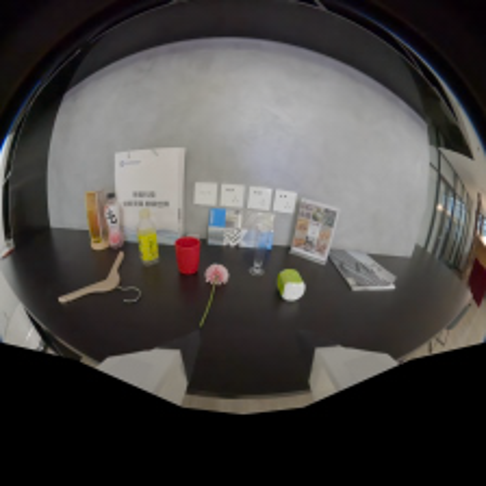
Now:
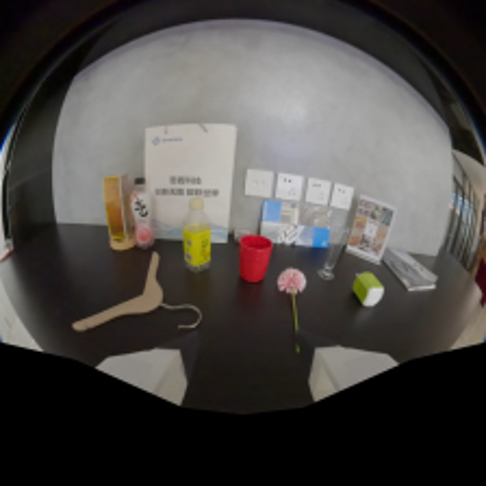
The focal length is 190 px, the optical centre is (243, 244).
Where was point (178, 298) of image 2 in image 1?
[129, 283]
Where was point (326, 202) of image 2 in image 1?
[268, 208]
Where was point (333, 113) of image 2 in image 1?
[275, 124]
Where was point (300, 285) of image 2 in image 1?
[223, 278]
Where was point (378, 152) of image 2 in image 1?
[326, 156]
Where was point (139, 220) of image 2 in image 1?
[111, 226]
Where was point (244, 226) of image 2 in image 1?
[195, 231]
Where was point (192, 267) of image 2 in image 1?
[144, 262]
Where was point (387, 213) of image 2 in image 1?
[330, 215]
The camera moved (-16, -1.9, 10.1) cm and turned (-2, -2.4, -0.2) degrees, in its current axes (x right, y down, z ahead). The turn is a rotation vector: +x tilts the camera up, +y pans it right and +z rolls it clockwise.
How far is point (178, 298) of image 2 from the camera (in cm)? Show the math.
Same point in image 1: (129, 283)
Lens distortion: too large to triangulate
Depth by eye ≈ 35.8 cm
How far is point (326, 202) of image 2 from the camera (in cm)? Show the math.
Same point in image 1: (268, 208)
Lens distortion: too large to triangulate
Depth by eye ≈ 60.4 cm
